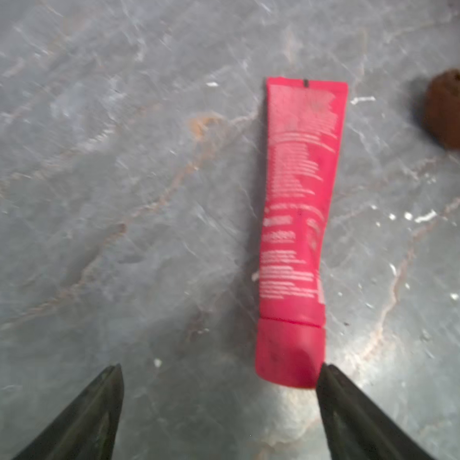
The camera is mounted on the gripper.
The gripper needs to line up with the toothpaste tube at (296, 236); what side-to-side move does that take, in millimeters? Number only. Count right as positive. 34
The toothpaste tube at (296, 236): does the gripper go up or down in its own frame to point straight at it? up
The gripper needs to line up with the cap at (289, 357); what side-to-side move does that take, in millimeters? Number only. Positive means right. 27
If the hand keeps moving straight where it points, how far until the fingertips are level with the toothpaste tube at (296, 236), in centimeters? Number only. 4.0
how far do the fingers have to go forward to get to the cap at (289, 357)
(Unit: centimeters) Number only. 0.8
